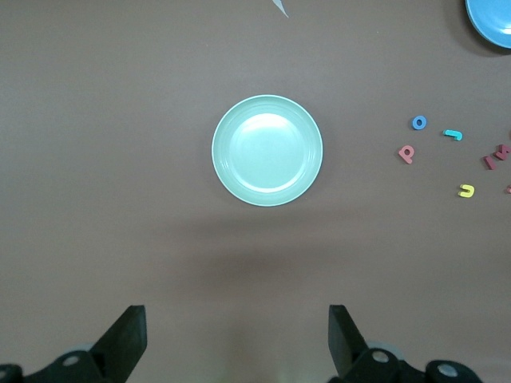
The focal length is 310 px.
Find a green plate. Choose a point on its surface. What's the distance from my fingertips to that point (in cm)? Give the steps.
Where the fingertips would meet: at (238, 311), depth ~ 16.4 cm
Green plate: at (267, 148), depth ~ 56.8 cm
Ahead = object depth - fingertip depth = 56.8 - 16.4 = 40.4 cm
Right of the fingertips ~ 2.7 cm
Down from the fingertips ~ -14.8 cm
Total distance = sqrt(ahead**2 + right**2 + down**2) = sqrt(40.4**2 + 2.7**2 + (-14.8)**2) = 43.1 cm
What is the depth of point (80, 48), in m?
0.545
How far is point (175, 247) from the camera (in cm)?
60.3
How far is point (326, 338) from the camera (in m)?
0.633
